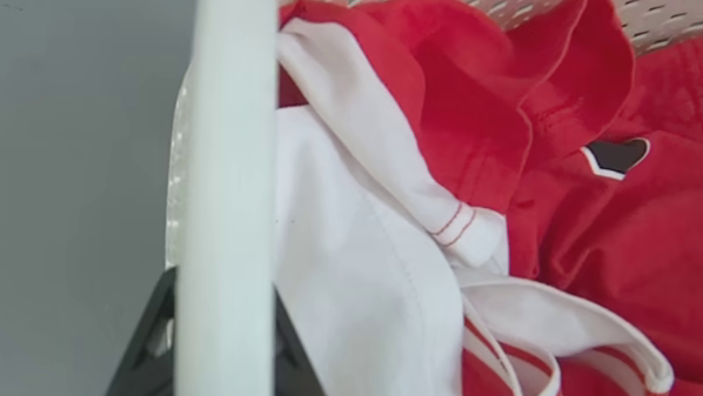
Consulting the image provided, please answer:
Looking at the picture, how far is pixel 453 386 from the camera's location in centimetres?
15.7

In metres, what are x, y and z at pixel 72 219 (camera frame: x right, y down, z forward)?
(-0.158, 0.011, 0.308)

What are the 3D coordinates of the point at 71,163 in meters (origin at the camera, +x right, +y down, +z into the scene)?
(-0.159, -0.022, 0.310)

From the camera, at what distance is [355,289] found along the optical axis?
144 mm

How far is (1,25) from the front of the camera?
29.5 centimetres

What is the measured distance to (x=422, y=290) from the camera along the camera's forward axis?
5.86 inches

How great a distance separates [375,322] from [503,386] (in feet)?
0.138

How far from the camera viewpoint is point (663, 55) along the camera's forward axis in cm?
24.6

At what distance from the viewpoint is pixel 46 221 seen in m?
0.299

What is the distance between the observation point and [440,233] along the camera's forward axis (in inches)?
6.36

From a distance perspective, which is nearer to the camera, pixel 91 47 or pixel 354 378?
pixel 354 378

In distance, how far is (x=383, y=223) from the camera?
0.495 ft

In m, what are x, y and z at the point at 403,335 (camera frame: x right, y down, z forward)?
(0.012, 0.033, 0.142)

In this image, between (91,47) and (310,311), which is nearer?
(310,311)

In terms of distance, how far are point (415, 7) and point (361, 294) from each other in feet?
0.325

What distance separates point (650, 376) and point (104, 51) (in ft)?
0.996

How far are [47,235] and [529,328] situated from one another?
0.828 ft

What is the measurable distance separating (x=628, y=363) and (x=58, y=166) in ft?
0.919

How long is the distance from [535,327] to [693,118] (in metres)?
0.127

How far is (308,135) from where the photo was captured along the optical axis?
0.496 feet
